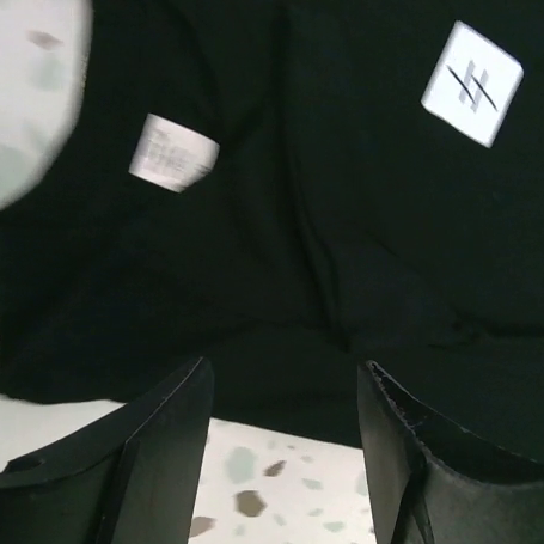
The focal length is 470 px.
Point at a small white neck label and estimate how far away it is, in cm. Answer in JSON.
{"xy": [173, 152], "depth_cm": 22.1}
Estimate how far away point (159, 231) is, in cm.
22.7
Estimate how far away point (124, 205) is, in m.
0.220
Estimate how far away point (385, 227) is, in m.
0.263
